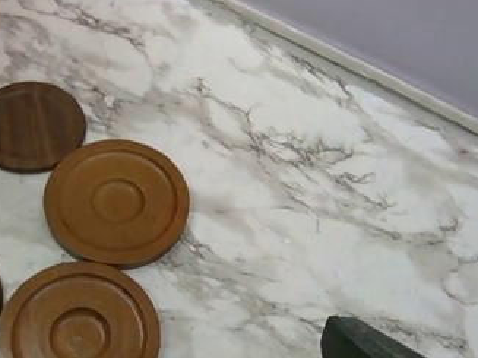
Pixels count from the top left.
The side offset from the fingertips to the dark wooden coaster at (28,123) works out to 11.0 centimetres to the left.
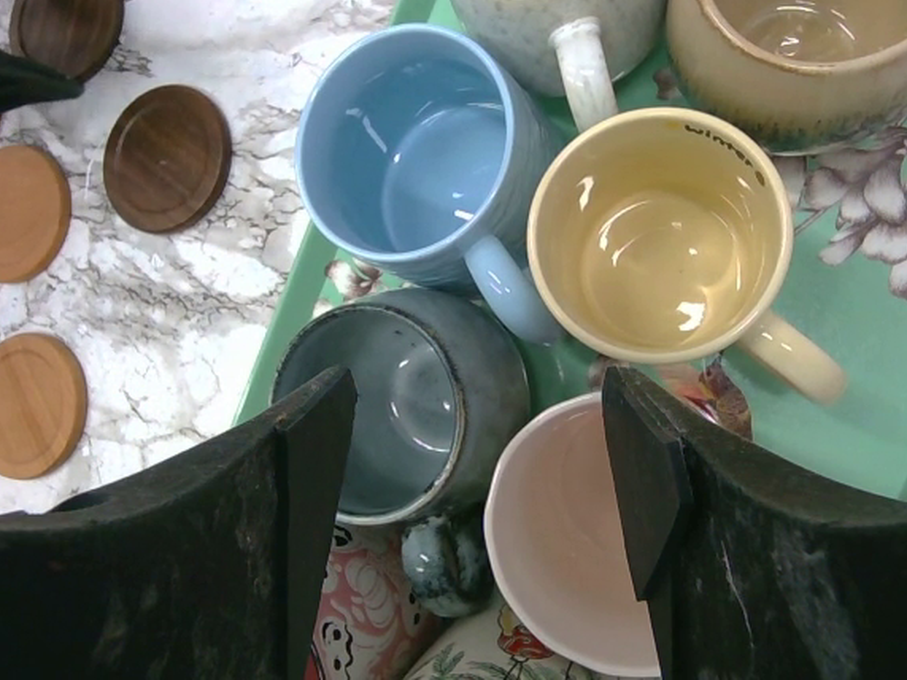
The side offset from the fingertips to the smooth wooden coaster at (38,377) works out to 28.1 centimetres to the left.
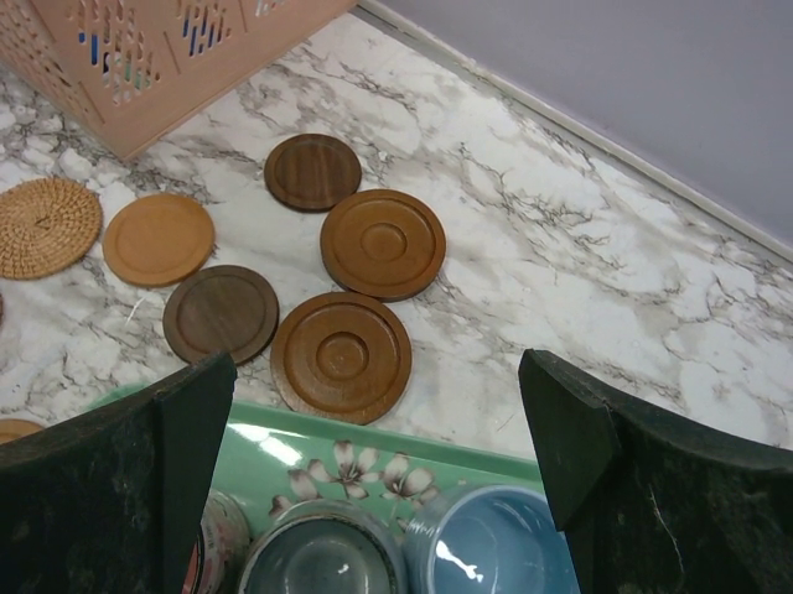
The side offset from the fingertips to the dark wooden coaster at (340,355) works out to 3.7 centimetres to the left.
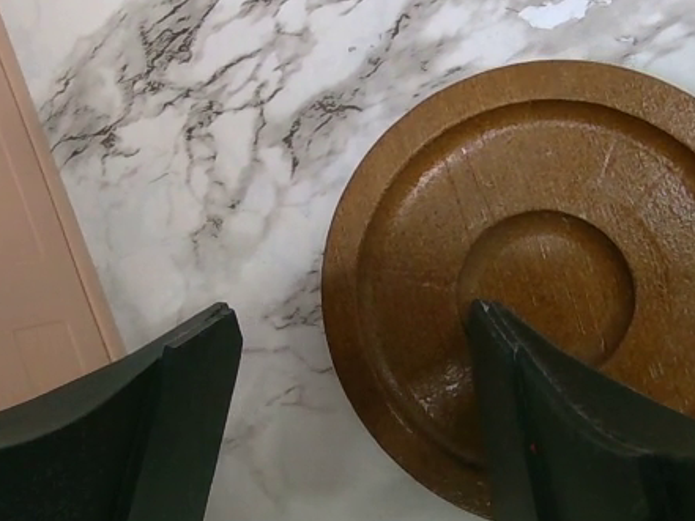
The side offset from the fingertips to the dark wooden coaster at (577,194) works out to 5.2 centimetres to the right.
